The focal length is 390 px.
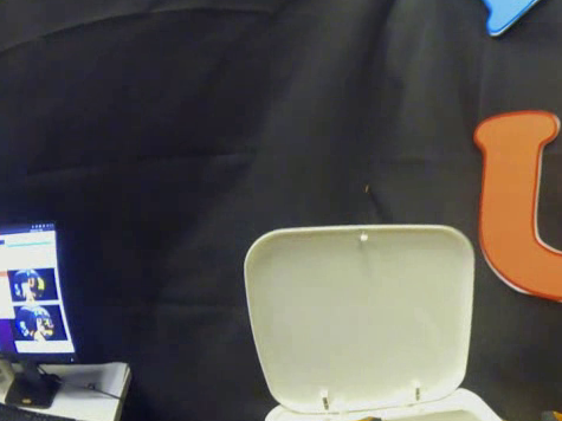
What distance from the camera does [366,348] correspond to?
309 mm

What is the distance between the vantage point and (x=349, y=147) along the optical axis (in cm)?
85.7

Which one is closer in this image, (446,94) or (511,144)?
(511,144)

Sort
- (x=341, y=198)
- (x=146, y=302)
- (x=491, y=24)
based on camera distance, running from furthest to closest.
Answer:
(x=146, y=302)
(x=341, y=198)
(x=491, y=24)

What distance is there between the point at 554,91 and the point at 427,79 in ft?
1.094

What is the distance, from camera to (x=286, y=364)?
316 mm

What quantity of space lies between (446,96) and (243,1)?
667mm

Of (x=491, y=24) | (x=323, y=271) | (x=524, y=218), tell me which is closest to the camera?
(x=323, y=271)

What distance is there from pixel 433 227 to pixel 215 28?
3.246ft

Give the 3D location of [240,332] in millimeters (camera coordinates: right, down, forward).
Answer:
(-128, 348, 961)

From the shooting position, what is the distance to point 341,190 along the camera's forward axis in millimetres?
836

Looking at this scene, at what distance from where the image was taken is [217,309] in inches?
37.73

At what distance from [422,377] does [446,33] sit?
735 millimetres

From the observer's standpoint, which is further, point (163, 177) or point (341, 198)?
point (163, 177)

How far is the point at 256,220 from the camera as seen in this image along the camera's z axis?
2.755ft

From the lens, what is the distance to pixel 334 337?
30.9 centimetres

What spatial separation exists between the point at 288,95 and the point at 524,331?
72.1 centimetres

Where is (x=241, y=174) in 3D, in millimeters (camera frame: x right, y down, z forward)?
(-95, -93, 882)

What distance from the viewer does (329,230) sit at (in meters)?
0.296

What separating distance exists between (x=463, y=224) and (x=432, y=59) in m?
0.419

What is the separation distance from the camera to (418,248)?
0.293m

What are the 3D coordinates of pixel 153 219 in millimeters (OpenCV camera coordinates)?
(-362, 15, 1003)

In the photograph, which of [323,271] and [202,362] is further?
[202,362]
